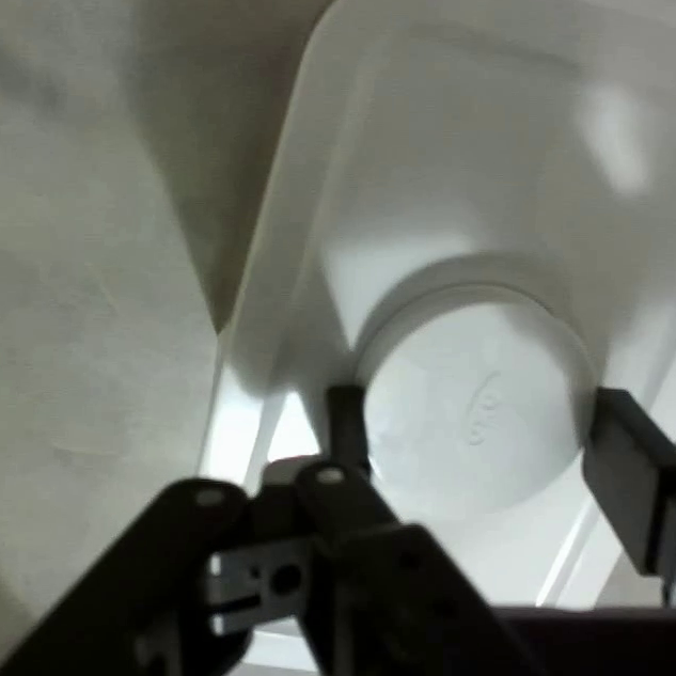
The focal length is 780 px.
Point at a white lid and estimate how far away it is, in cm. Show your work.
Position in the image: (475, 366)
Edges: (463, 285), (498, 509)
Apparent size = √((498 - 463)² + (509 - 285)²) = 227 px
True size ≈ 5.0 cm
Depth = focal length · true size / apparent size = 780 · 5.0 / 227 = 17.2 cm
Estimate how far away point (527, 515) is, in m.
0.18
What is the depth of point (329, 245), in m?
0.16
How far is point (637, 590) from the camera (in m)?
0.41
